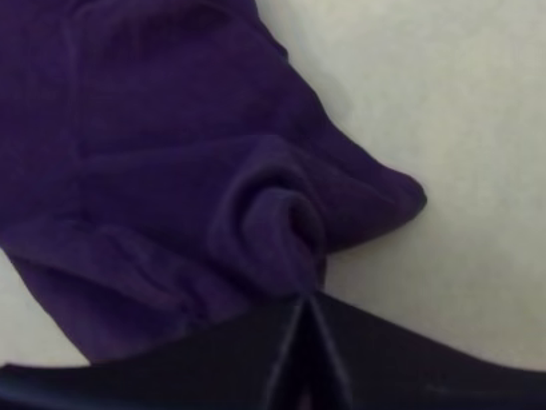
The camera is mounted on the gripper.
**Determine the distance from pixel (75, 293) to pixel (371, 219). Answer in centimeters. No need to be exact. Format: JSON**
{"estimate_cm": 14}

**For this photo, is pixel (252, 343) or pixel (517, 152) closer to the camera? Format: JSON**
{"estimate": "pixel (252, 343)"}

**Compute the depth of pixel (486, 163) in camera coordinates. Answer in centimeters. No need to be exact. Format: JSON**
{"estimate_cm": 21}

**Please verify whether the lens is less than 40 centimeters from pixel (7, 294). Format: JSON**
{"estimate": true}

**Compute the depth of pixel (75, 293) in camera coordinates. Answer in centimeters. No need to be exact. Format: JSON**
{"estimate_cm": 20}

